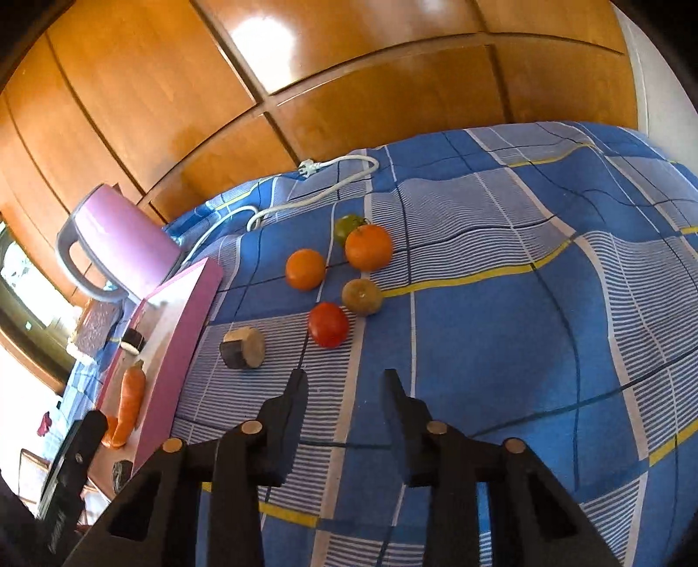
For this image, is the camera closer to the red tomato at (328, 325) or not, when compared with the blue checked cloth at (502, 327)? Answer yes or no.
Answer: no
Is point (381, 339) or is point (476, 96) the farther one from the camera? Reply in plain English.
Answer: When point (381, 339) and point (476, 96) are compared by camera distance, the farther is point (476, 96).
I'd like the distance from the camera to point (289, 240). Report lengths in m. Reply in plain English.
Answer: The range from the camera to point (289, 240) is 0.296 m.
From this vantage point, how far off is point (412, 364)? Report lengths in m. Reply in plain English.
Answer: In this image, the depth of point (412, 364) is roughly 0.152 m.
